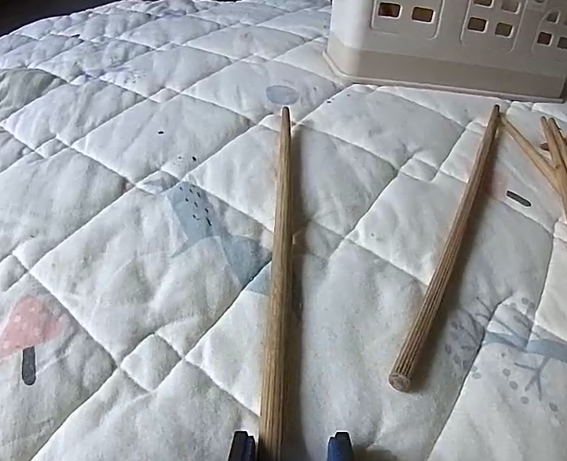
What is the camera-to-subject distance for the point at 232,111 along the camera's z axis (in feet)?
0.890

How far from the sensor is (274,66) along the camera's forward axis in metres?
0.327

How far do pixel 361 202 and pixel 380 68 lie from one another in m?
0.148

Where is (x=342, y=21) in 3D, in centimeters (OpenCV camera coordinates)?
(3.9, -14.3, 30.6)

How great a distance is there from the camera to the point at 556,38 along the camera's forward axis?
12.03 inches

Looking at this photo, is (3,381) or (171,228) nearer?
(3,381)

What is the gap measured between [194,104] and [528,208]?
0.623ft

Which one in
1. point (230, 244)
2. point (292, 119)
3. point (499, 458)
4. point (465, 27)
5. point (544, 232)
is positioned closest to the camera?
point (499, 458)

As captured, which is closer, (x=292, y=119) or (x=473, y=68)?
(x=292, y=119)

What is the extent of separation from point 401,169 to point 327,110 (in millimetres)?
67

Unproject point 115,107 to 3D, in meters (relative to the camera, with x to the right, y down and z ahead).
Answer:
(-0.100, -0.078, 0.276)

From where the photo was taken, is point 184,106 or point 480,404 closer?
point 480,404

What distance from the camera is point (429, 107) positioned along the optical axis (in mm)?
293

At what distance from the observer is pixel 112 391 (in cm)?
13.2

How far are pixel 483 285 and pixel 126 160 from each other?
0.171m

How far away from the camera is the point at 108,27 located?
41.2cm

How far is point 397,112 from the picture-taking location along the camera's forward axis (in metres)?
0.280

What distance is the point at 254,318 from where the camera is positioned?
15.6 centimetres

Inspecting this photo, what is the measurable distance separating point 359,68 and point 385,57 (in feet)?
0.063

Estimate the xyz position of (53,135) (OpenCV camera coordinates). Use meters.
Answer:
(-0.129, -0.059, 0.252)

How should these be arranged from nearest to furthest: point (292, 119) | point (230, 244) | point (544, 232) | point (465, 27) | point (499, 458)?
point (499, 458)
point (230, 244)
point (544, 232)
point (292, 119)
point (465, 27)

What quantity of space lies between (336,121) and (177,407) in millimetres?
186

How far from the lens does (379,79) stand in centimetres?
31.6
